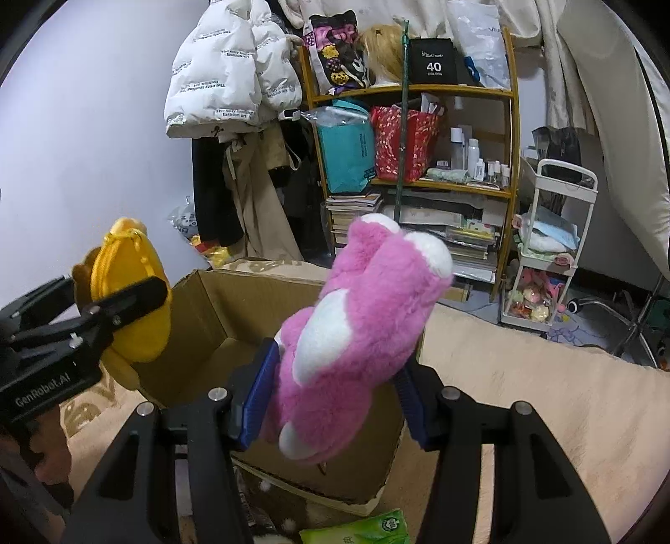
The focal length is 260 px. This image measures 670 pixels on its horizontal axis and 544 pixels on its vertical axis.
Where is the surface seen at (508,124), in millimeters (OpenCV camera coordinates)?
(640, -565, 660)

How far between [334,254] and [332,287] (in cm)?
99.1

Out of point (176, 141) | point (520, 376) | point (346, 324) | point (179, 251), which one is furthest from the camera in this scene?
point (179, 251)

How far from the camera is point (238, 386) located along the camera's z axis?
7.7 centimetres

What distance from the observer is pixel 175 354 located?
0.788ft

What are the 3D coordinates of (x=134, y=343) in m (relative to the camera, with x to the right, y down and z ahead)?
(-0.113, 0.037, 0.110)

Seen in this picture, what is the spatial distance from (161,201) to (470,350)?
120.5cm

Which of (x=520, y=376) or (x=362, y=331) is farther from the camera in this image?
(x=520, y=376)

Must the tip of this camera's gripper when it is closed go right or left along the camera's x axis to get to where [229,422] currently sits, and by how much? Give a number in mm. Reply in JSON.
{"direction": "left", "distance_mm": 32}

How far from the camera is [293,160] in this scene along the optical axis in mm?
970

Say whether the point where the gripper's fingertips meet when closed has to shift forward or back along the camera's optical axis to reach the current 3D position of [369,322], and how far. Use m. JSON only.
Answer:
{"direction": "back", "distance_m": 0.051}

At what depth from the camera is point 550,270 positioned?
1.785 feet

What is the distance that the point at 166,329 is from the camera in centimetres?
13.2

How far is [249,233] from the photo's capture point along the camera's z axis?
1034mm

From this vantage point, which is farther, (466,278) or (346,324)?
(466,278)

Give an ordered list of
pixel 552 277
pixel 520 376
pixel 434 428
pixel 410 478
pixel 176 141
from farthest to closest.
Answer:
pixel 176 141
pixel 552 277
pixel 520 376
pixel 410 478
pixel 434 428

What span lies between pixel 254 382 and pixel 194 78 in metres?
0.81

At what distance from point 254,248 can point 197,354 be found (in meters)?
0.86

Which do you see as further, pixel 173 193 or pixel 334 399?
pixel 173 193

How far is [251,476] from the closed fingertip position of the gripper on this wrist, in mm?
166

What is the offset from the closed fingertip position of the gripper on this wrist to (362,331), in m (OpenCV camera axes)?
(0.008, -0.020, -0.050)

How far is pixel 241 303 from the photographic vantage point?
26.6cm

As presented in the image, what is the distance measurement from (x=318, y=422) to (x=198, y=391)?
24.5cm

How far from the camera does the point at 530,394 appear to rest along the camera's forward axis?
19.3 cm

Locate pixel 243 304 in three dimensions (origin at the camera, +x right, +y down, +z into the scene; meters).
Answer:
(-0.097, 0.028, 0.265)

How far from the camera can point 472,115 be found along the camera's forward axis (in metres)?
0.74

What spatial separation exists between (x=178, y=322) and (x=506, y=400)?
0.35m
